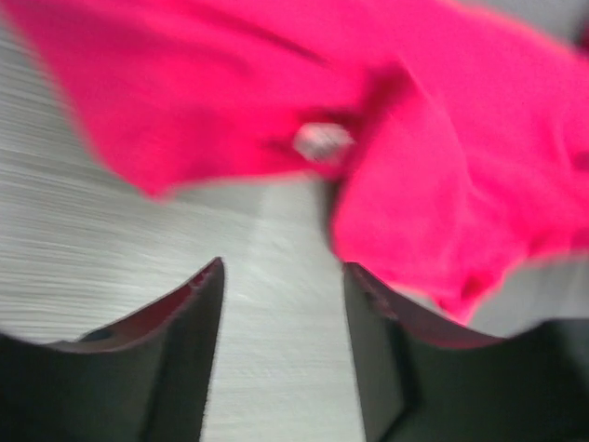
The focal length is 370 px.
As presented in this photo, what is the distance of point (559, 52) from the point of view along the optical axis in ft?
0.94

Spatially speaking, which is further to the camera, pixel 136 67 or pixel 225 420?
pixel 225 420

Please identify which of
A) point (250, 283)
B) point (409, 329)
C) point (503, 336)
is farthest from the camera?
point (503, 336)

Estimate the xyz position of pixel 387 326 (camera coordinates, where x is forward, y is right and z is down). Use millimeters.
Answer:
(88, 22, 25)

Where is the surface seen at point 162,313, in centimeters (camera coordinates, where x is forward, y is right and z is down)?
(8.9, -3.2, 2.2)

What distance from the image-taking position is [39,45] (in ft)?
0.53

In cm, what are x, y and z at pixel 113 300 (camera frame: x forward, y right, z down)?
(20.4, -10.2, 4.4)

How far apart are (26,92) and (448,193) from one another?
252 mm

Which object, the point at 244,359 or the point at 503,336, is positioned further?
the point at 503,336

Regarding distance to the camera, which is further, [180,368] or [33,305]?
[33,305]

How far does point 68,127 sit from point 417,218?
218mm

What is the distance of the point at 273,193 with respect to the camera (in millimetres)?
231

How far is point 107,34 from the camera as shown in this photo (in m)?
0.17

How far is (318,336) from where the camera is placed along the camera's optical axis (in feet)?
0.90

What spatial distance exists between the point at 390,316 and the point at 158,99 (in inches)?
6.13

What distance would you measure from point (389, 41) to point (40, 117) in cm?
19.4

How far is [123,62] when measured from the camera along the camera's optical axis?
17.4 cm

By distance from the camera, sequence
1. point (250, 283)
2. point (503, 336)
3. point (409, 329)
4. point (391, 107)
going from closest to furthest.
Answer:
point (409, 329), point (391, 107), point (250, 283), point (503, 336)

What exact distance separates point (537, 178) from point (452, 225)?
10.6cm

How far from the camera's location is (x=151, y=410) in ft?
0.22

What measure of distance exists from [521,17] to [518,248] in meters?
0.20

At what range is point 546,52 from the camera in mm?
280

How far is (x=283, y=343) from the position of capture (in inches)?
10.33
